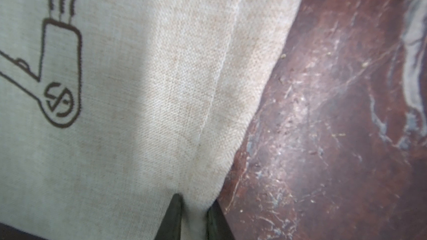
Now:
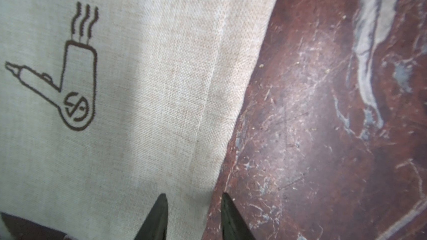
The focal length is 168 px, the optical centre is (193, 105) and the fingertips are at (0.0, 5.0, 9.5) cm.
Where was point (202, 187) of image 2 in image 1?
[199, 200]
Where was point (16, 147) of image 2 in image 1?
out of view
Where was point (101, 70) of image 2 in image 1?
[86, 56]
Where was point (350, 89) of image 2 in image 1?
[392, 88]
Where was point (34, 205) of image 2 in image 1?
[15, 209]
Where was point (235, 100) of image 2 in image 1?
[248, 99]
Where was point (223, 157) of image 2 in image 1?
[229, 167]
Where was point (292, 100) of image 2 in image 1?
[318, 99]
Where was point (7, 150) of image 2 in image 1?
out of view
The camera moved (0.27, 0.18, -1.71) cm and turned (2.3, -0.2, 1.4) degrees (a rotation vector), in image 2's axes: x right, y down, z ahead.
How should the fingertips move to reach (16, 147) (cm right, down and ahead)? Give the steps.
In image 1: out of view, so can't triangulate
Depth by eye ≈ 12.2 cm
Right of the camera ≈ -12.9 cm
Down from the camera ≈ 2.9 cm
From the fingertips = (right, down, depth) - fingertips = (-12.9, 2.9, 12.2) - (0.0, 5.0, 9.5) = (-12.9, -2.1, 2.7) cm
Would the fingertips close on that exact spot? no
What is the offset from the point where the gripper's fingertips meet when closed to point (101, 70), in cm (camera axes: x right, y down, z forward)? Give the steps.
In image 1: (86, 56)
Lens distortion: small
With the camera's turn undone = (86, 56) rotated by (-2.3, 0.2, -1.4) degrees = (87, 66)
Shift in x = 87 - 101 = -14 px
Pixels from centre = 87 - 193 = -106 px
Depth = (focal length × move right - pixels from centre × move ahead) / shift = (168 × 0.27 - (-106) × (-1.71)) / (-14) = (45.36 - 181.26) / (-14) = -135.9 / (-14) = 9.7 cm
Right of the camera = (x - centre x) × depth / focal length = (101 - 193) × 9.7 / 168 = -5.3 cm
Down from the camera = (y - centre y) × depth / focal length = (70 - 105) × 9.7 / 168 = -2.0 cm
From the fingertips = (right, down, depth) - fingertips = (-5.3, -2.0, 9.7) - (0.0, 5.0, 9.5) = (-5.3, -7.0, 0.2) cm
Would the fingertips close on that exact spot? no
